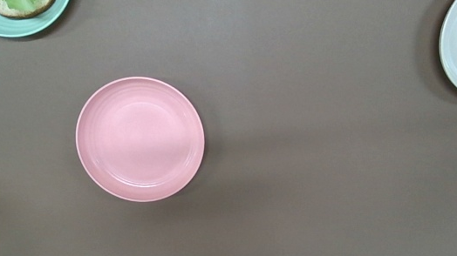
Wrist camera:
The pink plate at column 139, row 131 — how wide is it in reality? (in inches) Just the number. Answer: 7.7
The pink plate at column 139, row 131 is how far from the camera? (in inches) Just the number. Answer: 21.1
